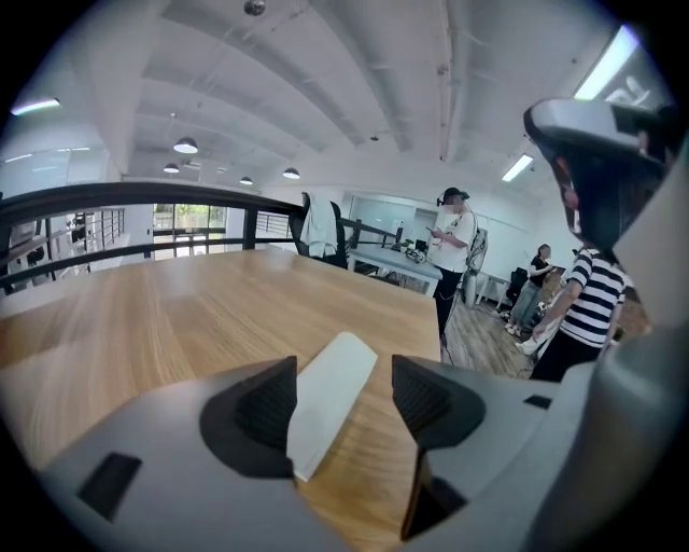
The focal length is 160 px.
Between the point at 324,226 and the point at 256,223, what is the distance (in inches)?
14.95

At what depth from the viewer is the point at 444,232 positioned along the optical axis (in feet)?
4.577

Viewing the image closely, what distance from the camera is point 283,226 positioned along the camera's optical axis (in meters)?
5.664

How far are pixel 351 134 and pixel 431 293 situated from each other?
4.492m

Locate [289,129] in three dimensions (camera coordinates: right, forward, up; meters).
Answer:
(-1.445, 3.310, 3.896)

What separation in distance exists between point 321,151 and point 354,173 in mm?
1459

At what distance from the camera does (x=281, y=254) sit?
2.348 ft

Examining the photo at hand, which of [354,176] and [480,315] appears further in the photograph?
[354,176]

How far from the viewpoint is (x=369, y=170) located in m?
4.088

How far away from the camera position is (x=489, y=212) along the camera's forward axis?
3.000 m

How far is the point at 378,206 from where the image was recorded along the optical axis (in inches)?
193.33

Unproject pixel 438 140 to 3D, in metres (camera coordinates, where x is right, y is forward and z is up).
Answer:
(2.103, 2.675, 3.032)

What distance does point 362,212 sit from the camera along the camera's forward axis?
5167 mm

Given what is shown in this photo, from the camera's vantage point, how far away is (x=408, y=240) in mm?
2717

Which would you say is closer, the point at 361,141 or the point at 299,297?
the point at 299,297

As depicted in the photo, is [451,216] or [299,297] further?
[451,216]

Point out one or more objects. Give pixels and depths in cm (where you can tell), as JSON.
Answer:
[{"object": "case", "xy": [333, 398], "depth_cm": 13.9}, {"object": "railing", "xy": [130, 198]}]

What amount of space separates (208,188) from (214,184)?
19.662 feet
